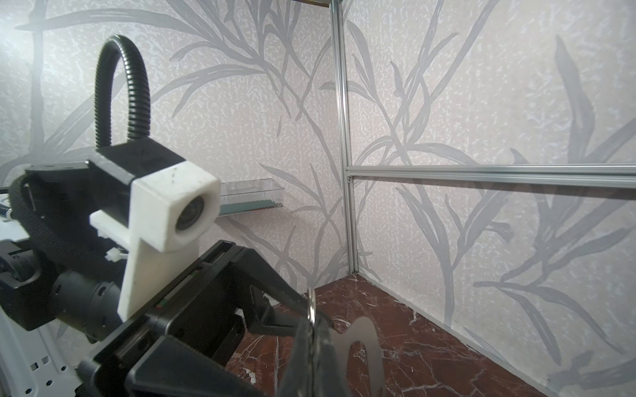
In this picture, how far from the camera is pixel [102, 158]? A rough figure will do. around 9 centimetres
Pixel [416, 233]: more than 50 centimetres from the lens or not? yep
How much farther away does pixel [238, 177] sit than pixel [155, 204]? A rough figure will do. around 64 centimetres
